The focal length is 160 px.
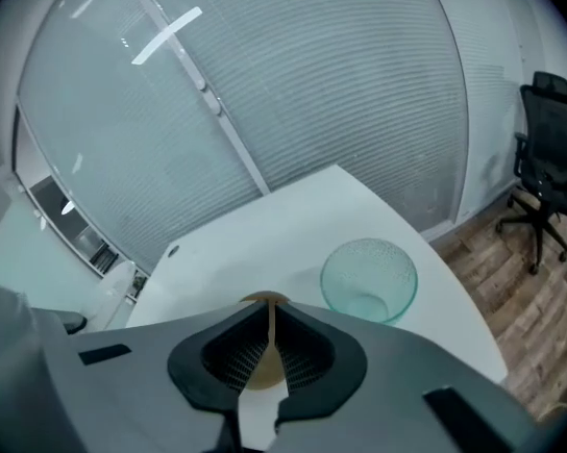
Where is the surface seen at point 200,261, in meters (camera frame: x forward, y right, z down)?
(0.431, -0.246, 0.108)

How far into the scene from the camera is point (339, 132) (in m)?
0.517

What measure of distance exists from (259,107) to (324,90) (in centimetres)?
23.3

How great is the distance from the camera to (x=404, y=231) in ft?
0.754

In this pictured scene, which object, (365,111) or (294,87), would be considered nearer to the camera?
(294,87)

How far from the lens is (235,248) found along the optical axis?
0.406m

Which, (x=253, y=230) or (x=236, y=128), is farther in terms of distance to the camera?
(x=236, y=128)

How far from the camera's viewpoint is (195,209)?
0.672 m

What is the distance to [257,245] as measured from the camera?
37.5 cm

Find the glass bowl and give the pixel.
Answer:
(368, 280)

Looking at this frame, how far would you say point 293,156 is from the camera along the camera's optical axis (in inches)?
22.14

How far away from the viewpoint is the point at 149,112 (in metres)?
0.393

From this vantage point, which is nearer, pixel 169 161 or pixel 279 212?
pixel 279 212

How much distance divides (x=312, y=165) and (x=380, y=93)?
38.9 centimetres

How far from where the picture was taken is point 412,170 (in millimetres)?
619

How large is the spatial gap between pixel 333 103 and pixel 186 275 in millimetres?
741

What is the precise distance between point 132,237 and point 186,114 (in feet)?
2.732

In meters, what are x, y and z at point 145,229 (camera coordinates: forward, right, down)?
(0.718, -0.787, 0.025)
